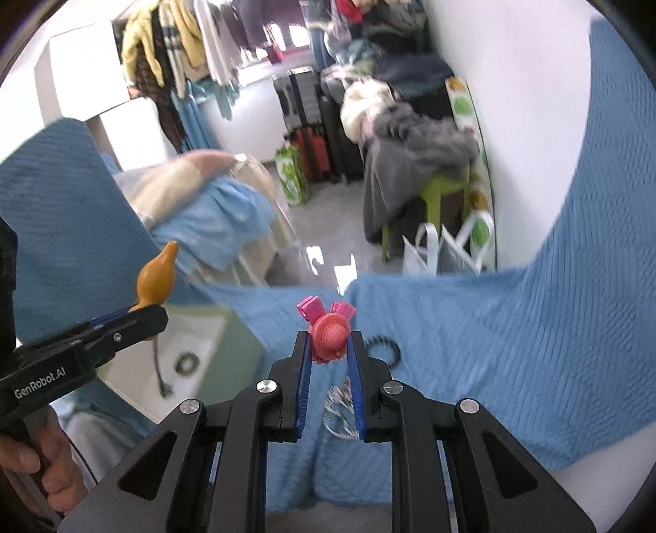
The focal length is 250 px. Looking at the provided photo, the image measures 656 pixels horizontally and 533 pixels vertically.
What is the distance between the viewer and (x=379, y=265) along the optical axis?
3.451ft

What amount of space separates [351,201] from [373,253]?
0.503 metres

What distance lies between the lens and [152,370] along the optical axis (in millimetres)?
383

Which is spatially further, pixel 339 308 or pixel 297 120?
pixel 297 120

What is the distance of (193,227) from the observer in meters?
0.555

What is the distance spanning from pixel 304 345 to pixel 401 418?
0.055 metres

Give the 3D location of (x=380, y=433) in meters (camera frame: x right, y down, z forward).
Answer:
(0.017, 0.049, 0.065)

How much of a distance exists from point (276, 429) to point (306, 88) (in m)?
1.681

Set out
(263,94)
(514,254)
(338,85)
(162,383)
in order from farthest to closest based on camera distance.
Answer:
(263,94) → (338,85) → (514,254) → (162,383)

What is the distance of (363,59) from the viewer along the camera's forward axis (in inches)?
40.15

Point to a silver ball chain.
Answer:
[338, 410]

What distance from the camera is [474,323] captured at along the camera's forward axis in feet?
1.104

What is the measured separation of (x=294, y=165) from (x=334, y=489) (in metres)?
1.489

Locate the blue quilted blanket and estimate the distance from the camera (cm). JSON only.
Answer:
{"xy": [512, 348], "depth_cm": 28.9}

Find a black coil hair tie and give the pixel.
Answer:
[385, 348]

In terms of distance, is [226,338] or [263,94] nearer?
[226,338]

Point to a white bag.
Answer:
(443, 249)

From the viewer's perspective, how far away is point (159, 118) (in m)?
1.212

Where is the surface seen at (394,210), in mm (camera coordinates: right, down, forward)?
(225, -205, 786)

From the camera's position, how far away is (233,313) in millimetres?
308

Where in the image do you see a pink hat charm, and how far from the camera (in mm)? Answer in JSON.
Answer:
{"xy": [328, 334], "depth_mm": 122}

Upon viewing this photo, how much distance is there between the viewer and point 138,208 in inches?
17.85
